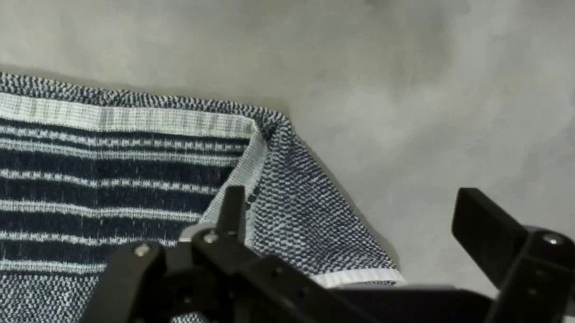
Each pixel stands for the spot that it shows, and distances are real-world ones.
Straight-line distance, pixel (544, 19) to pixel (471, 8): 5.3 cm.
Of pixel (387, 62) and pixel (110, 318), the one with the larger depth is pixel (387, 62).
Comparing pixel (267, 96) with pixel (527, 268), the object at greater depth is pixel (267, 96).
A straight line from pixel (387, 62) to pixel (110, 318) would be 22.6 cm long.
